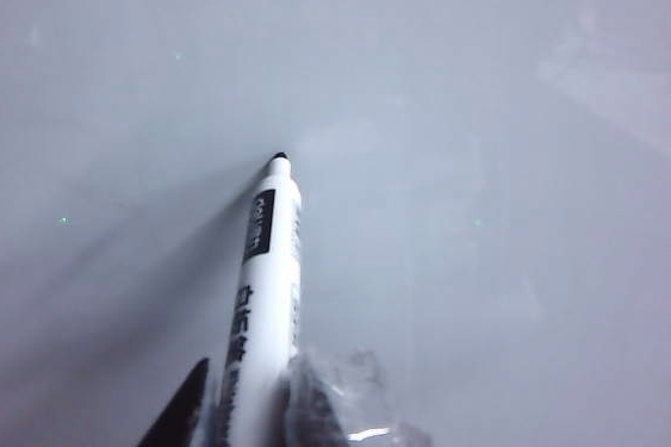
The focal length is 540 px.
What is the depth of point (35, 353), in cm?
21.6
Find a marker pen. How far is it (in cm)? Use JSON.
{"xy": [265, 321], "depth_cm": 11.1}
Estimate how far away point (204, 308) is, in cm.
20.8
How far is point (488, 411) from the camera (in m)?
0.206
